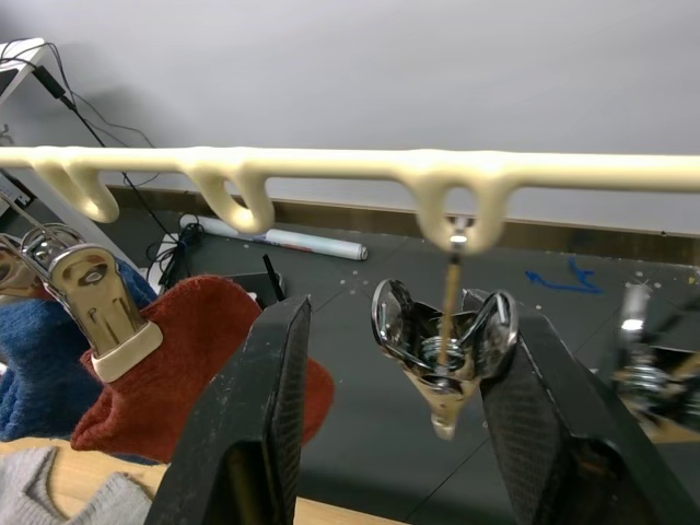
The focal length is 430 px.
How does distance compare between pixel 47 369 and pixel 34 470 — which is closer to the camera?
pixel 47 369

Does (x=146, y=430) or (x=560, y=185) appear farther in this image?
(x=146, y=430)

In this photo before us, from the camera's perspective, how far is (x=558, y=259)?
955 mm

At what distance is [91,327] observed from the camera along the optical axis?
0.12 metres

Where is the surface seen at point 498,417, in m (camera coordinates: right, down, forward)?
(0.028, 0.030, 0.081)

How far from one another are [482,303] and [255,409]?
0.156 ft

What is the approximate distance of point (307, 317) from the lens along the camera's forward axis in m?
0.09

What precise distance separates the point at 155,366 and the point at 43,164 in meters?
0.07

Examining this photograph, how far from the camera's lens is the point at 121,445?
5.83 inches

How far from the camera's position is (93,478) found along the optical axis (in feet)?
0.96

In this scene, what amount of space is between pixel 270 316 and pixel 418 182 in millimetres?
40

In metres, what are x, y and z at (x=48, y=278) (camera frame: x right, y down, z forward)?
(-0.082, 0.005, 0.115)

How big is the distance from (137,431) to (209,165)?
0.10 m

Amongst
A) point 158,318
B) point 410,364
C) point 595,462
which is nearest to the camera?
point 595,462

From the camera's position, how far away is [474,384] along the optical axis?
3.35 inches

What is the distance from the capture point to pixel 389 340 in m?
0.09

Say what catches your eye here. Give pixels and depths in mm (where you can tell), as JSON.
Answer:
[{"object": "free metal clip", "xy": [443, 356], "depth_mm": 86}, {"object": "hanger bar", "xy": [328, 164]}]

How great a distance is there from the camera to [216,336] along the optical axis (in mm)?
153
